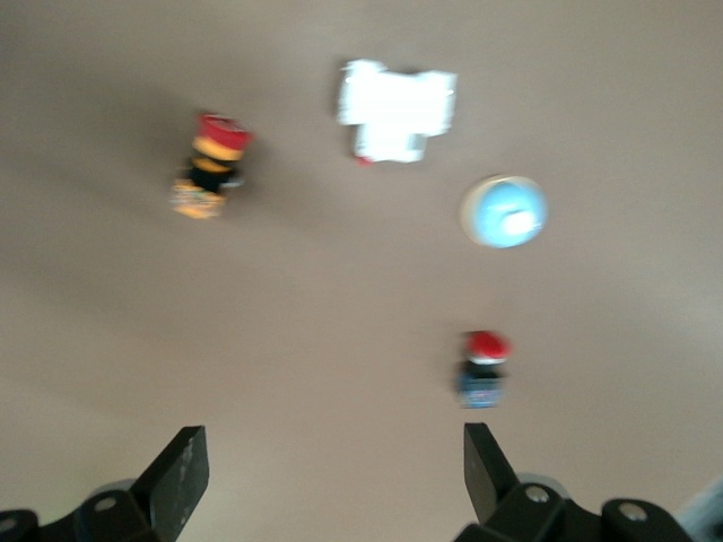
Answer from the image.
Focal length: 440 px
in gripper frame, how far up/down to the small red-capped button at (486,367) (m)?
0.070 m down
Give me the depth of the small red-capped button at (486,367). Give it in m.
0.447 m
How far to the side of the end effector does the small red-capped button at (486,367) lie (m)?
0.139 m to the right
